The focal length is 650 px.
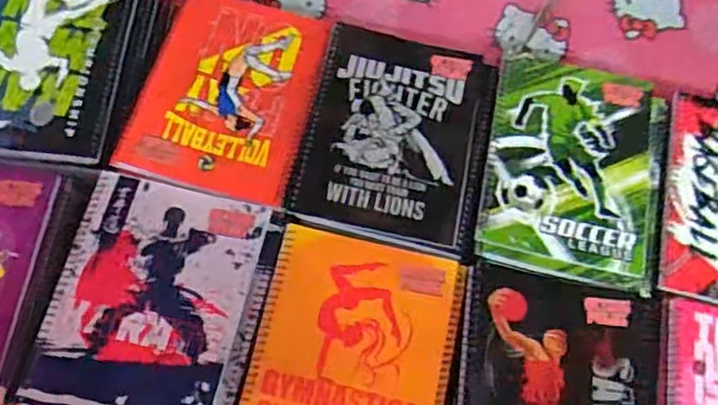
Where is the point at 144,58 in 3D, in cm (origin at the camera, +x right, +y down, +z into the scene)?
(-20.3, -13.6, 61.5)

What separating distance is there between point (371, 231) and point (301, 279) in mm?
73

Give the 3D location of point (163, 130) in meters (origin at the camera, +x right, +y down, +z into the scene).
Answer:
(-0.174, -0.065, 0.580)

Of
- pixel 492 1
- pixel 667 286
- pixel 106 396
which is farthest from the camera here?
pixel 492 1

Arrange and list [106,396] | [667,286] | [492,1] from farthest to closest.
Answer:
[492,1] → [667,286] → [106,396]

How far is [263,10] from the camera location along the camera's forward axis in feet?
2.085

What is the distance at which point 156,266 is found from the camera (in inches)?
21.12

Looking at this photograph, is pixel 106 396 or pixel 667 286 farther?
pixel 667 286

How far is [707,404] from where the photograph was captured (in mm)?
518

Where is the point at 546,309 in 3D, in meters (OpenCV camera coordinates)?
(0.156, 0.089, 0.540)

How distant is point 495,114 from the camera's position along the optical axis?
60.0cm

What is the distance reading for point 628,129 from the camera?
0.601 metres

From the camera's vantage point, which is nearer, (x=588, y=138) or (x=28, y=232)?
(x=28, y=232)

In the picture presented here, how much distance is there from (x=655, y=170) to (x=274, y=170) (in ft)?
1.126

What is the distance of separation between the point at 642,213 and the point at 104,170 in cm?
46.9

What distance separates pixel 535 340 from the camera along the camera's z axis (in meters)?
0.534

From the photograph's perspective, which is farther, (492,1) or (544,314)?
(492,1)

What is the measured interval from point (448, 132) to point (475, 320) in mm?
172

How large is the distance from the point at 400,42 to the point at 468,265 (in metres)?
0.222

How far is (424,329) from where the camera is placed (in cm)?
53.2

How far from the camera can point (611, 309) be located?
0.543m

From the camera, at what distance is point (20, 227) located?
54.1 centimetres

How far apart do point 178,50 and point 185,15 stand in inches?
1.61
